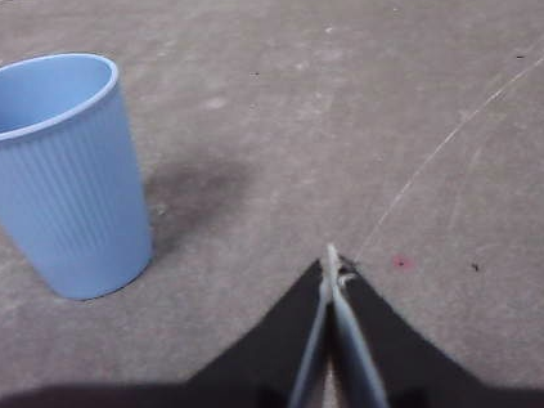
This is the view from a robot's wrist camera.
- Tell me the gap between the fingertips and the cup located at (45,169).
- 6.6 inches
